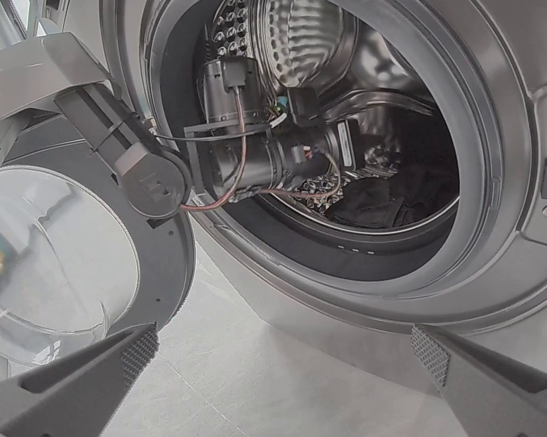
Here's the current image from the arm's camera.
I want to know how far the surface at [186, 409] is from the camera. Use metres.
It's roughly 0.575 m from the lens.

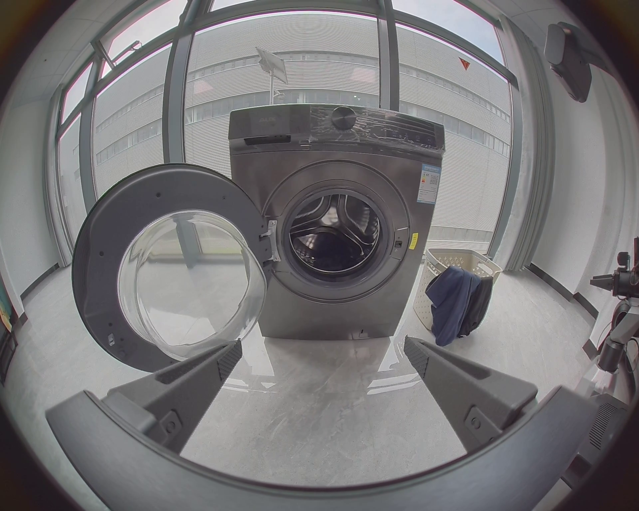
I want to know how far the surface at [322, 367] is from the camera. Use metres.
It's roughly 0.599 m from the lens.

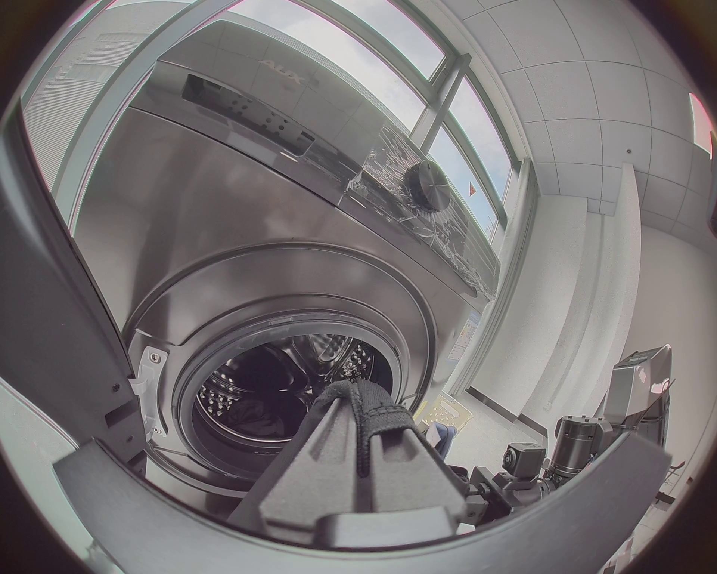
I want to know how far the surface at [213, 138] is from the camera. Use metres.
It's roughly 0.100 m from the lens.

